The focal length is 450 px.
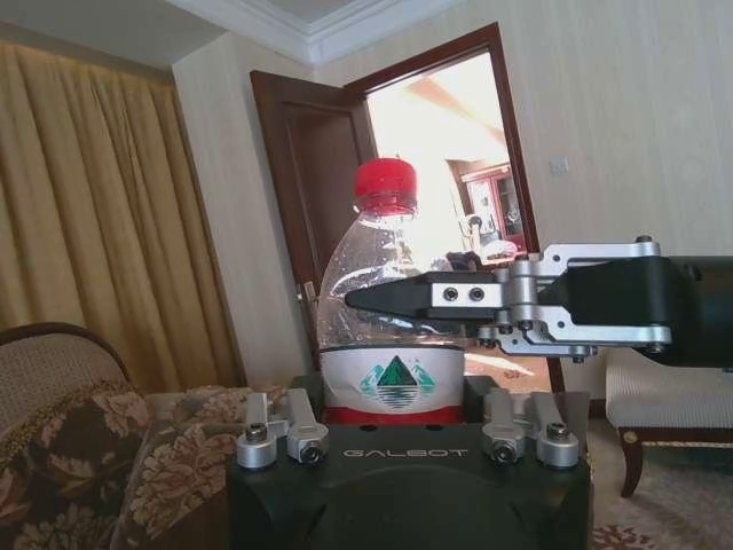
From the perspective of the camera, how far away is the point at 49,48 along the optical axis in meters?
2.160

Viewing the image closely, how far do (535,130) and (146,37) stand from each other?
1883 millimetres

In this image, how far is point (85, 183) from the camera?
7.398 feet

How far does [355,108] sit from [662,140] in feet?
5.135

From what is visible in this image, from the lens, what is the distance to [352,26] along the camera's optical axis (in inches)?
101.08

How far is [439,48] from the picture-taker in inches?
93.05

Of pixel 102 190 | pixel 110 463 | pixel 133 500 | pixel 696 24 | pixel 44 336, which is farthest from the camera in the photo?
pixel 102 190

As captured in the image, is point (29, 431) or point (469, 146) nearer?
point (29, 431)

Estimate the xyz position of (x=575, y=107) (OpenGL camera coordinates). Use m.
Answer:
(0.973, 0.818, -2.109)

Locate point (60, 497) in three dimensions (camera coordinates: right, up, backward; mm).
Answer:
(-823, -578, -1191)

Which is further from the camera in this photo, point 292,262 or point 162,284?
point 162,284

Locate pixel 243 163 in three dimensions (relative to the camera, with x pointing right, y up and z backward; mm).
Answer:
(-617, 578, -2212)

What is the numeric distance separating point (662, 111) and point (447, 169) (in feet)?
3.603

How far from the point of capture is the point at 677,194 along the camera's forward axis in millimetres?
1981

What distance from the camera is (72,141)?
2235 mm

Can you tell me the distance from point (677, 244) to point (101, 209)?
2808 mm

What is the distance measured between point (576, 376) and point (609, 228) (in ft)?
2.526

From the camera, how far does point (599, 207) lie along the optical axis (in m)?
2.130

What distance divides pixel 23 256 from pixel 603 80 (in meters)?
2.722

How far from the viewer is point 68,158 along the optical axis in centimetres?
220.0

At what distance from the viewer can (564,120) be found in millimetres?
2139

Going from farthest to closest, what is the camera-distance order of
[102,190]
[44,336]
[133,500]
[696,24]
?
[102,190] → [696,24] → [44,336] → [133,500]

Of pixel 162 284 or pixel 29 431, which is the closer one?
pixel 29 431
